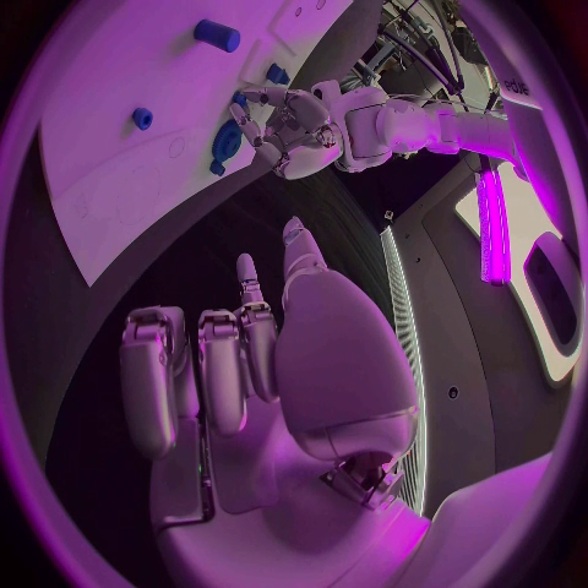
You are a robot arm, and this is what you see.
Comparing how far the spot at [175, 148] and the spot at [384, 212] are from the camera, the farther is the spot at [384, 212].
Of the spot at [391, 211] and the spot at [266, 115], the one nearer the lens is the spot at [266, 115].
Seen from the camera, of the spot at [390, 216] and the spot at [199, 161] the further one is the spot at [390, 216].
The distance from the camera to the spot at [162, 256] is 262 mm.
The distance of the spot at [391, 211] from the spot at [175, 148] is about 3309 mm.
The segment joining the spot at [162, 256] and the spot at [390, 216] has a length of 3324 mm.
